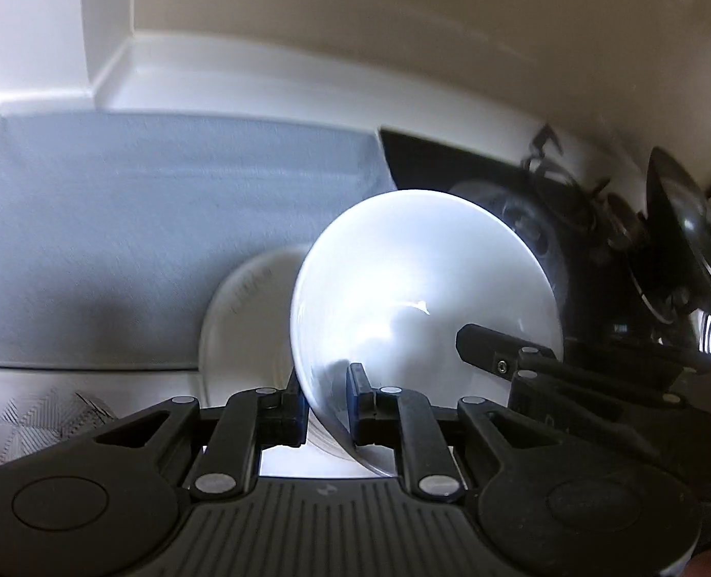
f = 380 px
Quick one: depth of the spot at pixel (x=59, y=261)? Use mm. 258mm
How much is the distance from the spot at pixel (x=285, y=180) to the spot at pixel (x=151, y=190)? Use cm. 13.8cm
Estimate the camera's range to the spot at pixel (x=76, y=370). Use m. 0.229m
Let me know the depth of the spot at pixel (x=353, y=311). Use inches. 6.8in
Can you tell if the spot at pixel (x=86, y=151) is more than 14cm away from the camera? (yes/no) yes
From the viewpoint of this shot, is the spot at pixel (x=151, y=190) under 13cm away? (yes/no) no
